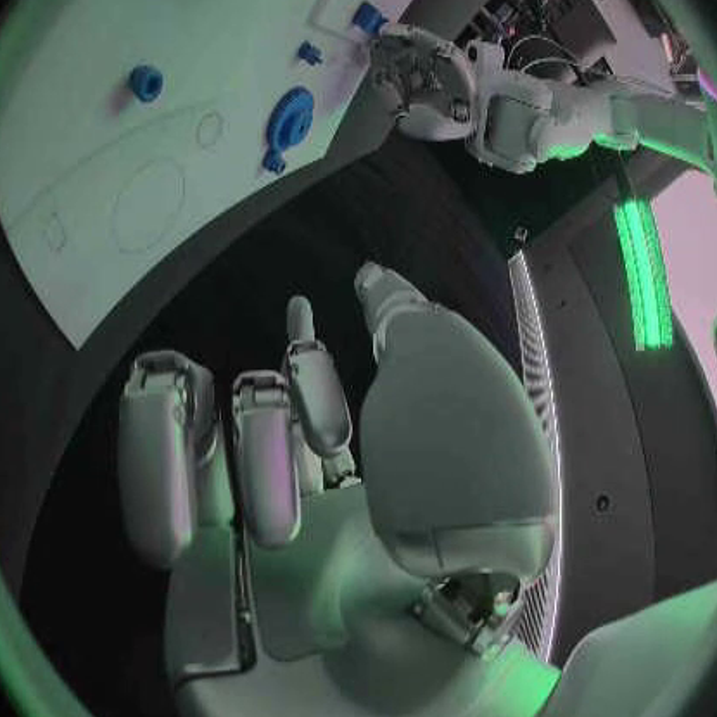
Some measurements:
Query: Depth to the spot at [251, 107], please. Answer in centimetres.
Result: About 14.0 centimetres.
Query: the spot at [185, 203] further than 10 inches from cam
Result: Nope.
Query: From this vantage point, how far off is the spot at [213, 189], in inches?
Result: About 6.8 inches.
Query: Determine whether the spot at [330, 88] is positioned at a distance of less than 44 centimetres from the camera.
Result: Yep.
